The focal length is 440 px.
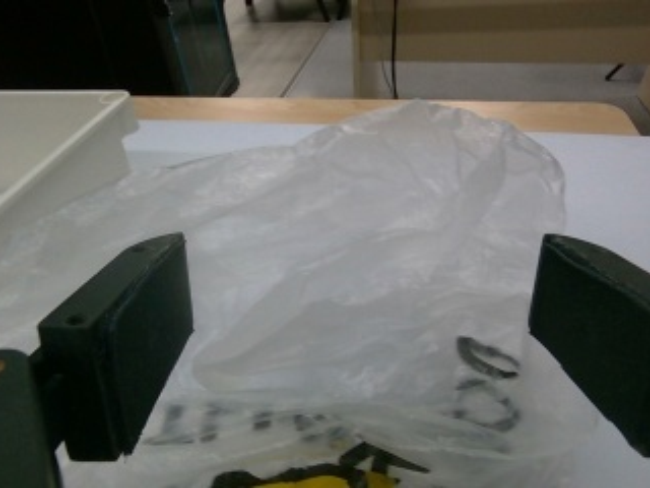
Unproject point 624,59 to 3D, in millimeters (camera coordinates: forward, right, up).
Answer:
(1356, 946, 581)

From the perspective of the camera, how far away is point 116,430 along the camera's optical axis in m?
0.07

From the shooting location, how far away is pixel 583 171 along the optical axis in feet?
1.06

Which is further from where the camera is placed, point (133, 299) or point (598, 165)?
point (598, 165)

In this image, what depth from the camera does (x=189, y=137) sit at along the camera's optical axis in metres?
0.42

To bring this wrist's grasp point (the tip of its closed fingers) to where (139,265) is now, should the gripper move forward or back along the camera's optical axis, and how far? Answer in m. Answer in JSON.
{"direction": "back", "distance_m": 0.030}

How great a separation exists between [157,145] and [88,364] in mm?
388

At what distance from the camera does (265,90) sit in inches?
83.93

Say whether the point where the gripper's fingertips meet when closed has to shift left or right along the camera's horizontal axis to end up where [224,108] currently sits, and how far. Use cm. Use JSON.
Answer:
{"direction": "left", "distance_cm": 12.6}

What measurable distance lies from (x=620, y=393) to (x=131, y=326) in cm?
8.3

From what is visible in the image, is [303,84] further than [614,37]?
Yes

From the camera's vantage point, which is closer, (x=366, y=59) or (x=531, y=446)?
(x=531, y=446)

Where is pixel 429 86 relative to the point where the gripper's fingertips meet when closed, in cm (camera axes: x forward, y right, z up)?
(194.9, 48.2, 74.8)

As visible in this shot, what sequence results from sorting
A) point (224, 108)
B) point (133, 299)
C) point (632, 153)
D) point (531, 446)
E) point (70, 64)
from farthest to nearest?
point (70, 64)
point (224, 108)
point (632, 153)
point (531, 446)
point (133, 299)

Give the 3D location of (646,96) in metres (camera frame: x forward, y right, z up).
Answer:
(1.773, 1.330, 0.609)

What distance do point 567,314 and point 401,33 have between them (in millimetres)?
1476

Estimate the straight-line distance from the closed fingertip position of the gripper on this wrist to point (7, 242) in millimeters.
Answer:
195

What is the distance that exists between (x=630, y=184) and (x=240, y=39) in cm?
286.3

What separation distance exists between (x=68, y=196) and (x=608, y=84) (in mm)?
2273

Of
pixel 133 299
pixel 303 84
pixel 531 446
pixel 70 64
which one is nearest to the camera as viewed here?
pixel 133 299

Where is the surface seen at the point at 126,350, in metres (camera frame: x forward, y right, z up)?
(0.071, -0.032, -0.017)

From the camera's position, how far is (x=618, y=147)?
1.135ft

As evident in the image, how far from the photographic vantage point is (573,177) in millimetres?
319

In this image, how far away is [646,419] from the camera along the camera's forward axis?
69mm

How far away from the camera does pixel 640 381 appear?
0.07 m

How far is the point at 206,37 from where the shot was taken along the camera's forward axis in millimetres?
1729
